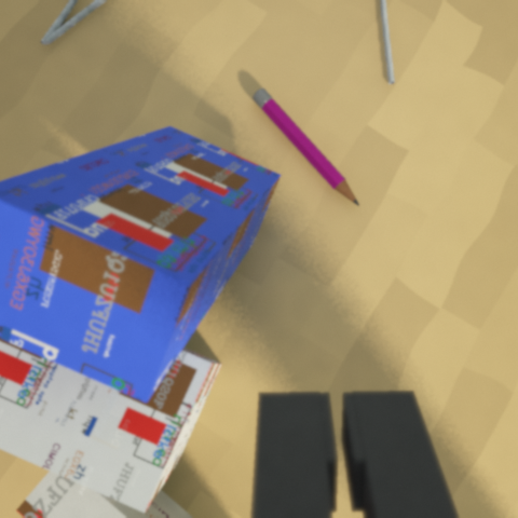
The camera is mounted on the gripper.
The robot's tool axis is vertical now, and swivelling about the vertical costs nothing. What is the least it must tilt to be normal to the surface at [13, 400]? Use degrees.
0
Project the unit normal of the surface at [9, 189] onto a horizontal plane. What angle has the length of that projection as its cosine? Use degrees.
32
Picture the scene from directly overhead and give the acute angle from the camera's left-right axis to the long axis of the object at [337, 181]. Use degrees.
49
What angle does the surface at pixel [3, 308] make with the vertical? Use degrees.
58
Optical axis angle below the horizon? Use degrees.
79
